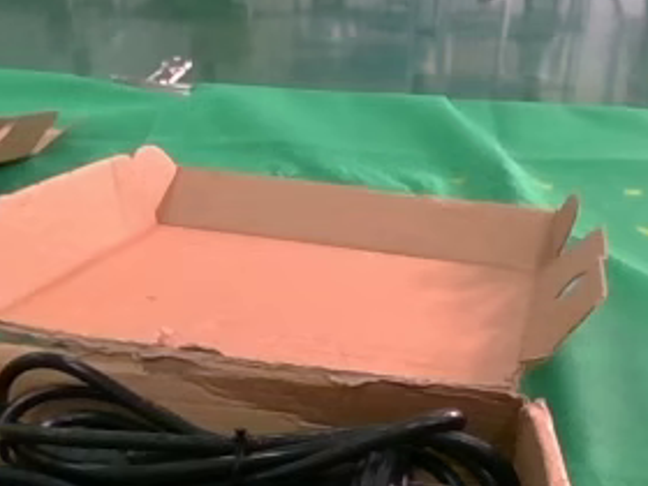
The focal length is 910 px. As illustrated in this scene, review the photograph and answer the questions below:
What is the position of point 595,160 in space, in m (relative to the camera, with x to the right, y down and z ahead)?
(0.187, -0.056, 0.627)

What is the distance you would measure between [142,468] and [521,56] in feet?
9.365

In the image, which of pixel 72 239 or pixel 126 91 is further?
pixel 126 91

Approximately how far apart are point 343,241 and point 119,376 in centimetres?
18.4

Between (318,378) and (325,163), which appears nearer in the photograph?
(318,378)

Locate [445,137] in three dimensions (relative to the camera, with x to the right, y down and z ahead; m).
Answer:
(0.087, -0.074, 0.653)

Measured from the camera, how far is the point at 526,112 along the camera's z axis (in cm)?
70.4

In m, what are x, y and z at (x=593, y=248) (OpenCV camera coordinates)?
(0.120, 0.003, 0.402)

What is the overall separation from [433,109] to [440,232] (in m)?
0.221

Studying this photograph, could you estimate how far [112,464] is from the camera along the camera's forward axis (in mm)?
324

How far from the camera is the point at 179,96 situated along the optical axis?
0.737 metres

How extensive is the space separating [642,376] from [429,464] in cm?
15.0

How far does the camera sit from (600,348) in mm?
432

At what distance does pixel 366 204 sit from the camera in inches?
20.50

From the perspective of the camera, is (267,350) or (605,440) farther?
(267,350)

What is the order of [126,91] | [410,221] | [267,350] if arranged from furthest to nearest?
[126,91] > [410,221] > [267,350]

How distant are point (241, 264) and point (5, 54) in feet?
9.286

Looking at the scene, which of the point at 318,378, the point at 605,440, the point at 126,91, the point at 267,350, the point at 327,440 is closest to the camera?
the point at 327,440

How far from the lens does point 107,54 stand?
305.1 centimetres

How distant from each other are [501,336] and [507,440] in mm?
90

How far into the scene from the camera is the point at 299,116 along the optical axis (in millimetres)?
694

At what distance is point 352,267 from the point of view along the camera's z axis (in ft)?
1.603

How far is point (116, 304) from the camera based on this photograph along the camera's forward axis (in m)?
0.431
